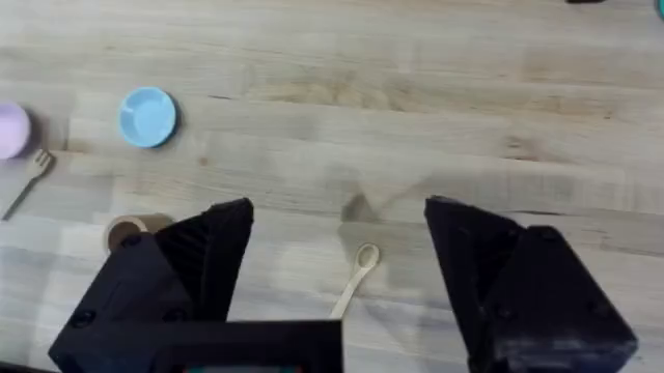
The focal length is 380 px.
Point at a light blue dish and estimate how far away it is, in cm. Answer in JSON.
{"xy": [148, 115], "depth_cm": 49.4}
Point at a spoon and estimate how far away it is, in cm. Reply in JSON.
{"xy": [367, 257], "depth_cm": 44.8}
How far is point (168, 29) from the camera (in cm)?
50.2
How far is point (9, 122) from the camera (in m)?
0.52
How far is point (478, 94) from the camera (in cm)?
44.5
